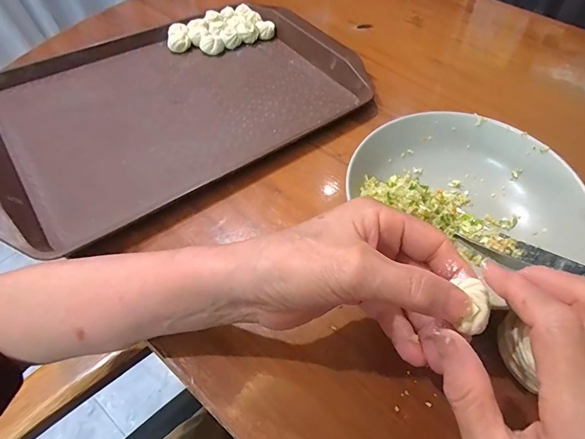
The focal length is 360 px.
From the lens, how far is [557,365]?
138 millimetres

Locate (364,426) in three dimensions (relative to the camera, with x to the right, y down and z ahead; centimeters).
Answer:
(4.9, 13.9, 23.6)

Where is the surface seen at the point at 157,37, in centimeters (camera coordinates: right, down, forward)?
(-18.6, -25.6, 53.1)

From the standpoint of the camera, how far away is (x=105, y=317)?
24.1 centimetres

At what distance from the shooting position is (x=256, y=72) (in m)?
0.478

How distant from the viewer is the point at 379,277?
0.168 meters

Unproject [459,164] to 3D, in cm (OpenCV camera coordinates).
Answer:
(17.0, -5.6, 34.8)

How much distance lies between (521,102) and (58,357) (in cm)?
117.6

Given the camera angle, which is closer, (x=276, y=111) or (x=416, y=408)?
(x=416, y=408)

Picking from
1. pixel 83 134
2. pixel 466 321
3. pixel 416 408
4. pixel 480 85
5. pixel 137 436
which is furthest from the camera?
pixel 480 85

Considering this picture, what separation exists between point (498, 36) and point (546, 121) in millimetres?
286

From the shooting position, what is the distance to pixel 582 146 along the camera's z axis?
959 millimetres

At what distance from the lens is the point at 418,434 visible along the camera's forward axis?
230mm

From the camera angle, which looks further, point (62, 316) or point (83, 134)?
point (83, 134)

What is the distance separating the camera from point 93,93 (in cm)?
46.3

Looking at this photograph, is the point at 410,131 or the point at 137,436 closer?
the point at 410,131

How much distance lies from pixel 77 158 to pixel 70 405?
26.9cm

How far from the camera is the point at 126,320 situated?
0.239 m

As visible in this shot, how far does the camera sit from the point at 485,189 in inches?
13.19

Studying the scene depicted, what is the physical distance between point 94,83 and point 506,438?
21.21 inches

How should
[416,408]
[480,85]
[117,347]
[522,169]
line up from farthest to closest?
1. [480,85]
2. [522,169]
3. [117,347]
4. [416,408]

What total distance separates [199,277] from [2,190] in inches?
9.87

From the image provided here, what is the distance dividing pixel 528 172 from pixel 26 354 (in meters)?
0.425
